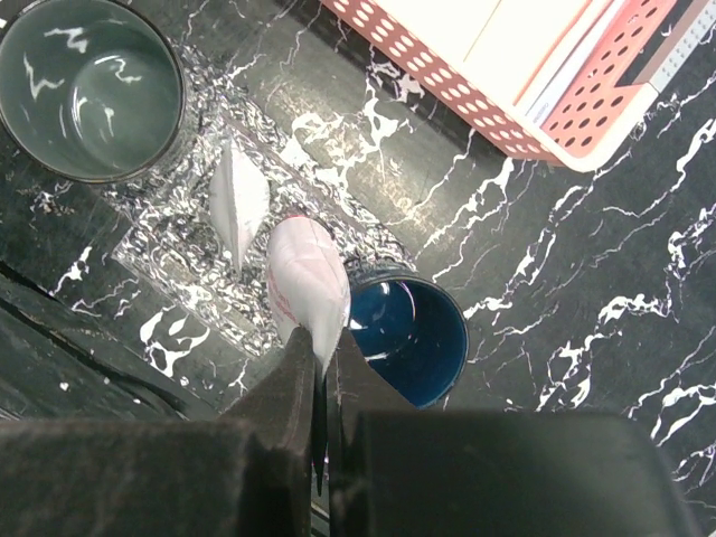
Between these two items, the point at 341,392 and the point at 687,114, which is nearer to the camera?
the point at 341,392

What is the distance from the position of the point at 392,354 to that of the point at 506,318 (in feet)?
0.325

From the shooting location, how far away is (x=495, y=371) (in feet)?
1.313

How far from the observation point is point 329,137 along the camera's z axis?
34.1cm

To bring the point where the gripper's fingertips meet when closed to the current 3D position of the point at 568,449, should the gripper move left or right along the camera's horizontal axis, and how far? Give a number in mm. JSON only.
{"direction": "right", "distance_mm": 31}

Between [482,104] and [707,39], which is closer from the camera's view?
[482,104]

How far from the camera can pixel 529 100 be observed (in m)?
0.354

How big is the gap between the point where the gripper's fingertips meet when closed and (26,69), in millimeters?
212

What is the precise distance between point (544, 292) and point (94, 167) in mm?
335

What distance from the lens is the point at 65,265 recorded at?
323 mm

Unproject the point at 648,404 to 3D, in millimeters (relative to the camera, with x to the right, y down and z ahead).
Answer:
(253, 119, 435)

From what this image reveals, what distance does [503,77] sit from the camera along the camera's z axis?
35.1 cm

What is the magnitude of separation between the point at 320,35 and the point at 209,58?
76 mm

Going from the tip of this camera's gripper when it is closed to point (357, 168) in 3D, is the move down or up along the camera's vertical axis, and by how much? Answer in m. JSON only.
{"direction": "up", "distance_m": 0.091}

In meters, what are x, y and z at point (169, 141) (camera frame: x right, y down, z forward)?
(-0.095, -0.064, 0.238)

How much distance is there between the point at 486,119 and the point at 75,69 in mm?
261

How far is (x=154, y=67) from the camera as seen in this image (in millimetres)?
305

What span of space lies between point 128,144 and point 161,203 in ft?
0.142

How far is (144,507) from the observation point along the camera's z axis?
0.096 ft

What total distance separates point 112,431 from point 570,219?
40.2cm

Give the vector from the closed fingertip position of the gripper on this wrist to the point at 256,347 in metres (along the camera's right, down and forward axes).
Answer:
(-0.059, 0.040, 0.210)

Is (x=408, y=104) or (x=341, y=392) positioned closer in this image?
(x=341, y=392)

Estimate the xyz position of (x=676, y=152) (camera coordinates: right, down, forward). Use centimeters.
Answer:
(25.0, -9.1, 39.4)

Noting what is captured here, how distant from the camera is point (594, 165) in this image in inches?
11.43

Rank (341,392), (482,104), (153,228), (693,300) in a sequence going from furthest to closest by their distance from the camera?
(693,300) > (153,228) > (482,104) > (341,392)

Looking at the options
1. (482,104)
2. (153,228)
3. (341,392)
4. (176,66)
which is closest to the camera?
(341,392)

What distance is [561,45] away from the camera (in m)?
0.354
